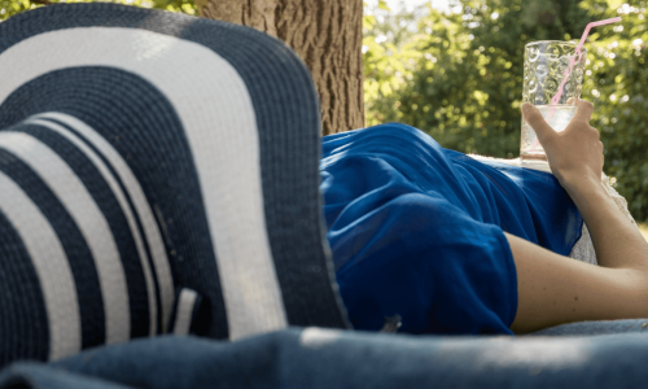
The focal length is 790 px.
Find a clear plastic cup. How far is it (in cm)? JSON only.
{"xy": [550, 86], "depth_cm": 89.2}
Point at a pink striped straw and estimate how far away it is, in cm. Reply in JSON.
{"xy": [572, 66], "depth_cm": 88.7}
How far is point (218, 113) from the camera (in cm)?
48.8
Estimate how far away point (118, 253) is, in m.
0.484
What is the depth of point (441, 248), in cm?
54.7
